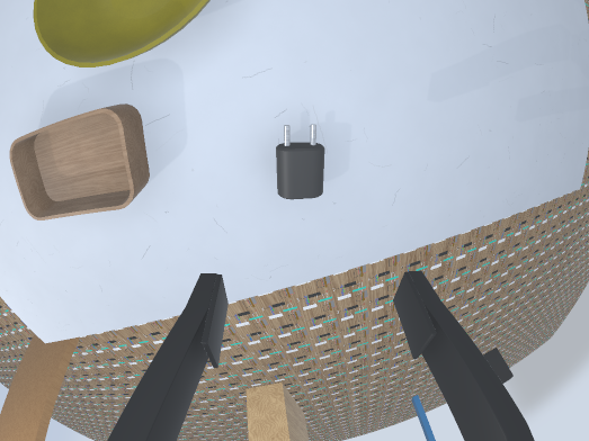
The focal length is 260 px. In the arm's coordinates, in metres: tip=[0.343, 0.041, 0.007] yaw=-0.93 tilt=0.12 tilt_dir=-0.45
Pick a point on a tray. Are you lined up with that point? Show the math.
Tray: pixel (82, 163)
Spot straight below the gripper: (285, 195)
Gap right in the picture ≈ -0.170 m
Gap up in the picture ≈ 0.042 m
Picture right, in the arm's axes = (cos(yaw), sin(yaw)) = (cos(-0.93), sin(-0.93)) = (0.598, -0.802)
Picture up, in the arm's axes = (-sin(yaw), cos(yaw)) = (0.802, 0.598)
Move = gap right × picture right + gap up × picture up = -0.170 × (0.598, -0.802) + 0.042 × (0.802, 0.598) = (-0.068, 0.161) m
Goal = tip + move = (0.343, 0.041) + (-0.068, 0.161) = (0.275, 0.202) m
Length of the move = √((-0.068)² + 0.161²) = 0.175 m
Lined up (within 0.02 m)? 0.175 ≥ 0.02, so no
